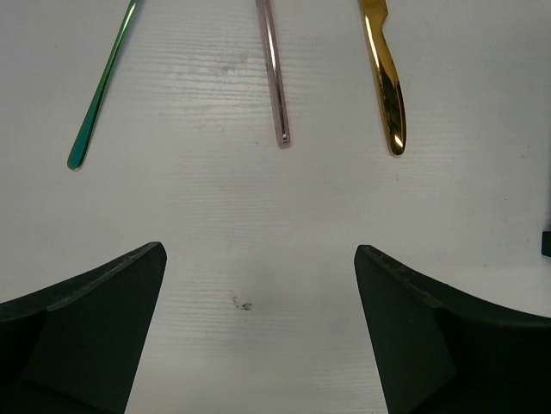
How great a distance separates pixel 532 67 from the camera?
251 millimetres

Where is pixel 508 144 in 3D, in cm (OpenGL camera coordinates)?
(18.3, 5.2, -25.7)

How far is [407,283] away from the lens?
9.7cm

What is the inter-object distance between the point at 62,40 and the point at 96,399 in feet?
0.85

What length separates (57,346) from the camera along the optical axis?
7.7 cm

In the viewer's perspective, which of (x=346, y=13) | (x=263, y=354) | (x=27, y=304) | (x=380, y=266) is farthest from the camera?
(x=263, y=354)

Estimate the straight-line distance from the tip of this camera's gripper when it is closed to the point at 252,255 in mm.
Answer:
118

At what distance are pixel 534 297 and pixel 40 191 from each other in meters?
0.40

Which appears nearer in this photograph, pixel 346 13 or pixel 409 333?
pixel 409 333

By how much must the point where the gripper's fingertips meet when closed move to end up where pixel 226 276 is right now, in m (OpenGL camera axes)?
(-0.030, -0.034, -0.118)

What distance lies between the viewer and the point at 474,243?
26.6 centimetres

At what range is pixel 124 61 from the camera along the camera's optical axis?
0.25 meters

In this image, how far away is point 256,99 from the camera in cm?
25.3

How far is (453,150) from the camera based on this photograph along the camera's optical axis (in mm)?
258

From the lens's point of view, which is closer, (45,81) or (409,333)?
(409,333)

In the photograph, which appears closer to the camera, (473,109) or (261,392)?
(473,109)

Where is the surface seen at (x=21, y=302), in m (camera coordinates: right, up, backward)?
(-0.062, -0.022, -0.082)

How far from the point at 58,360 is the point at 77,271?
218 millimetres

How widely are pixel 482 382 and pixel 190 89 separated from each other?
0.25 metres

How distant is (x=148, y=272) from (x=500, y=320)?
0.376 feet

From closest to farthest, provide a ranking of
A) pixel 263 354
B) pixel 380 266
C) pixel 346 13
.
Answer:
pixel 380 266, pixel 346 13, pixel 263 354

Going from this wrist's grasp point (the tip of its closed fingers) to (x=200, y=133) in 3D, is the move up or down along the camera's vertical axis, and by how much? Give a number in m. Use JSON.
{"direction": "up", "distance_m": 0.077}

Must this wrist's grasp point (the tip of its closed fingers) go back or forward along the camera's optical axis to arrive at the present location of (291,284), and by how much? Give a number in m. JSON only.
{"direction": "forward", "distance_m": 0.119}

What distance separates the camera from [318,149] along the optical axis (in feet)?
0.84

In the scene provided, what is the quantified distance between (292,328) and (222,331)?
0.186 ft

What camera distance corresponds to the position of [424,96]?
0.831 ft

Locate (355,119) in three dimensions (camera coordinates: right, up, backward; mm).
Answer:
(63, 70, -255)
